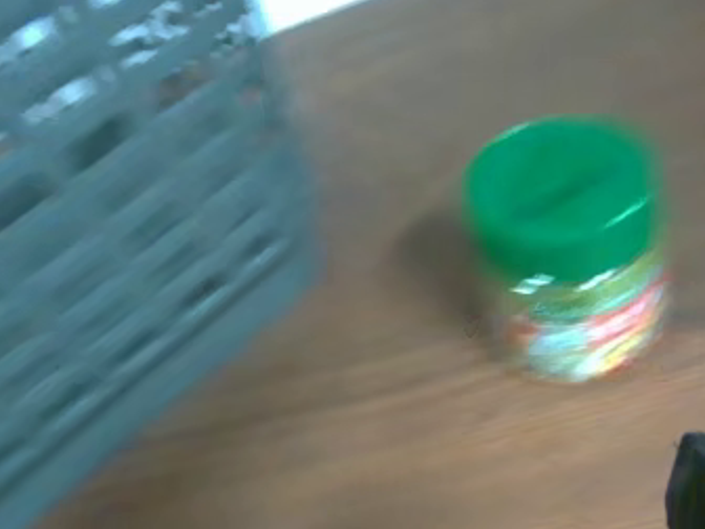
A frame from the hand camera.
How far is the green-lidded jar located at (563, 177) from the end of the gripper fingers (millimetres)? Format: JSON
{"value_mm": 175}
